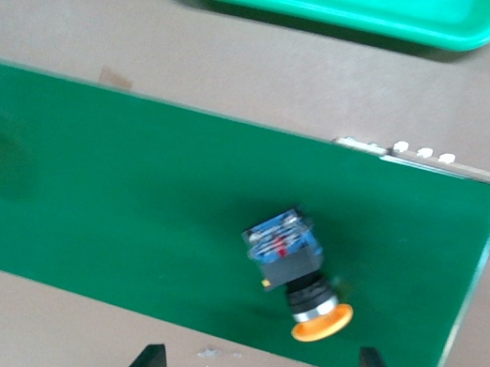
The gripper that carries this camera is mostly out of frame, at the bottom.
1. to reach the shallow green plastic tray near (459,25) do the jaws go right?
Yes
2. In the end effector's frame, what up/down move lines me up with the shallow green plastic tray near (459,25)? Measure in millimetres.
187 mm up
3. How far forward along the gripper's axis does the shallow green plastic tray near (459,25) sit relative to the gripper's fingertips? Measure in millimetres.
105 mm
